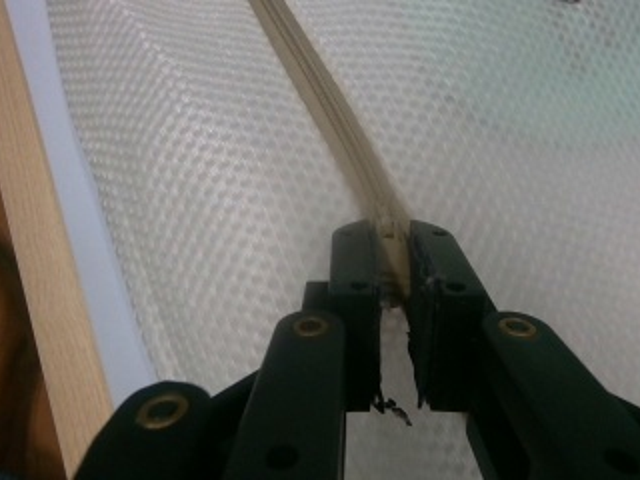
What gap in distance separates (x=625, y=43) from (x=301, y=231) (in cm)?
13.6

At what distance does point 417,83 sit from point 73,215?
0.126 m

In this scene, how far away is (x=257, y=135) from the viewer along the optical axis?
0.389 ft

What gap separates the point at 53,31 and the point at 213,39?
0.269 feet

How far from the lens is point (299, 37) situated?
0.135 m

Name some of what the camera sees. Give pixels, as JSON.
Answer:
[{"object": "zip band", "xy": [333, 111]}]

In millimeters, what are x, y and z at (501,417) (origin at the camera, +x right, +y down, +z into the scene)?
(27, 26, 63)

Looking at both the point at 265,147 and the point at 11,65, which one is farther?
the point at 11,65

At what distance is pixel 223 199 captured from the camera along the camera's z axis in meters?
0.111

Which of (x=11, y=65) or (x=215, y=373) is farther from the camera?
(x=11, y=65)

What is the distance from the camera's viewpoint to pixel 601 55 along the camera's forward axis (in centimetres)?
14.5

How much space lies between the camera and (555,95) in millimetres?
144

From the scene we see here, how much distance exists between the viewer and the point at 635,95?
0.142 meters

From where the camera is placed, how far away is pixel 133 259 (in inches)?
4.69

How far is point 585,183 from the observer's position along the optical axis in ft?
0.452

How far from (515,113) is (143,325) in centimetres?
13.1

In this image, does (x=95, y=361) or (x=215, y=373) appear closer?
(x=215, y=373)

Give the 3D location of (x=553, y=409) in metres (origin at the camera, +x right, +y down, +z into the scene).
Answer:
(0.028, 0.020, 0.051)
